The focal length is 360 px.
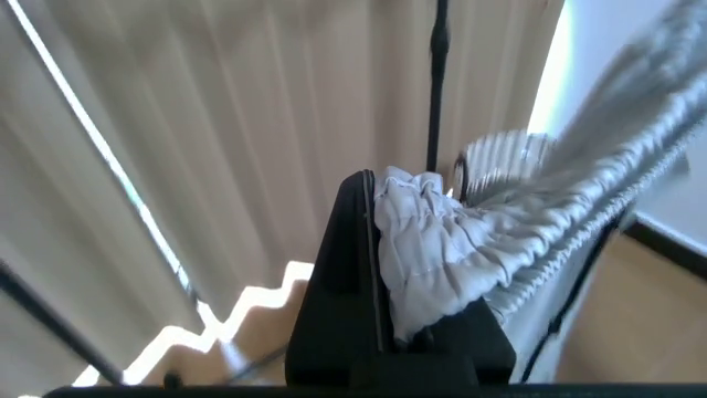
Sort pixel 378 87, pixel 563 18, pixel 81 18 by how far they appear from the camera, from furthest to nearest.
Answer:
pixel 563 18 > pixel 378 87 > pixel 81 18

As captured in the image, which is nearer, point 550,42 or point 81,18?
point 81,18

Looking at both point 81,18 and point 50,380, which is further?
point 50,380

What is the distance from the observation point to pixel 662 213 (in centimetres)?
116.5

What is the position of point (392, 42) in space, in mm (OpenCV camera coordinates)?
(110, -384, 885)

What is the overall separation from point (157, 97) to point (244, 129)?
0.624 feet

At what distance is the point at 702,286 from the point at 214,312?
1.480 m

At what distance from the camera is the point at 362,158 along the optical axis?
104.7 centimetres

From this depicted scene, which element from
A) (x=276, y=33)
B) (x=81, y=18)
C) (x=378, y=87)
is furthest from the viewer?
(x=378, y=87)

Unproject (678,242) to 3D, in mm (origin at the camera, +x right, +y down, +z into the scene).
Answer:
(1059, 142, 1137)

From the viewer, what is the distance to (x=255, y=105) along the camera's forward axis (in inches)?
31.74

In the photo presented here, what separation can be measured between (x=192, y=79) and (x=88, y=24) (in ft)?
0.561

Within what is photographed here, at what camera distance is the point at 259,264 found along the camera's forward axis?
1069 mm

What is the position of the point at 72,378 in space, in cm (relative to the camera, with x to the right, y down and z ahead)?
(-75.1, 49.2, 97.7)

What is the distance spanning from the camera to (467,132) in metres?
1.249

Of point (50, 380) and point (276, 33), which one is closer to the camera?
point (276, 33)

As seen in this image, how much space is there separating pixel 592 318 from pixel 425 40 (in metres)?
0.931

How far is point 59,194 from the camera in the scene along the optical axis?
0.728 metres

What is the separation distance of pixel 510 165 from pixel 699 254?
0.662m

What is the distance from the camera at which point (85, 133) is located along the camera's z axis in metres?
0.646

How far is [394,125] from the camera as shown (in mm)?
1045

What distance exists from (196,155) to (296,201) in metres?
0.306

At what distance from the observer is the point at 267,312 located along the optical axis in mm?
1145
